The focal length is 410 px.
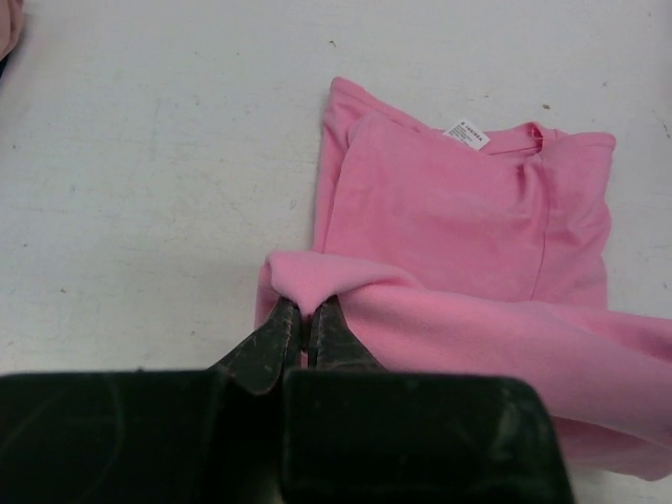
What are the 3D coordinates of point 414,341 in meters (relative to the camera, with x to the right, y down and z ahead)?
(0.033, 0.033, 0.158)

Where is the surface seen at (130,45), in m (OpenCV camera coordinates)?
(-0.179, -0.191, 0.370)

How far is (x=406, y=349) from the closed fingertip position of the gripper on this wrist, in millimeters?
41

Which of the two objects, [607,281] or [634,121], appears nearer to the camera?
[607,281]

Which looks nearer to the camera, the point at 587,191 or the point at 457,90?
the point at 587,191

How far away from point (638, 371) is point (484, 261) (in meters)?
0.147

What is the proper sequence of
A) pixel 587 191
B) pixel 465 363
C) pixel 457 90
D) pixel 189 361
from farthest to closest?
pixel 457 90 → pixel 587 191 → pixel 189 361 → pixel 465 363

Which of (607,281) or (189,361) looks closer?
(189,361)

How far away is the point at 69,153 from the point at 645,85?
1.714 feet

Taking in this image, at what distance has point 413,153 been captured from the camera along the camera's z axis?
0.326 metres

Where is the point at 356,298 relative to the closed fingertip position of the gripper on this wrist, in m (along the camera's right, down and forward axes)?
(0.016, -0.001, 0.002)

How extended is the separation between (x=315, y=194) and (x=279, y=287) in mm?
192

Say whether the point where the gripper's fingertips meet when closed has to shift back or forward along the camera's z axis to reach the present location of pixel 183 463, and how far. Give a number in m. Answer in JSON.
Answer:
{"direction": "back", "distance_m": 0.117}

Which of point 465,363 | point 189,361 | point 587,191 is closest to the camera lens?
point 465,363

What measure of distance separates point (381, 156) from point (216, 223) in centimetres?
13.4

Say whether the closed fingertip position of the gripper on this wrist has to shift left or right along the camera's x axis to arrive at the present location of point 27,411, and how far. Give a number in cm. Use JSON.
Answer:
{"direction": "left", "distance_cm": 1.9}

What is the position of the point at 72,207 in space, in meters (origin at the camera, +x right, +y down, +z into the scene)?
(-0.189, -0.036, 0.303)

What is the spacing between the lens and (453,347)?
0.159 m

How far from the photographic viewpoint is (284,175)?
0.326 meters

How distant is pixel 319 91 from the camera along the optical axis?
0.363 meters

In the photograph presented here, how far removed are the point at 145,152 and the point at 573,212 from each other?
1.092ft

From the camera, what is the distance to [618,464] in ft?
0.676

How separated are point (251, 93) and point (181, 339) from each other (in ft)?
0.709

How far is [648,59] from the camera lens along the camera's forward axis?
1.346 feet

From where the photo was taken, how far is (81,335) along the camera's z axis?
268mm

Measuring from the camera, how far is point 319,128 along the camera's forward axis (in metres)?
0.348

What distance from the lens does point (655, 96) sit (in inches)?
15.36
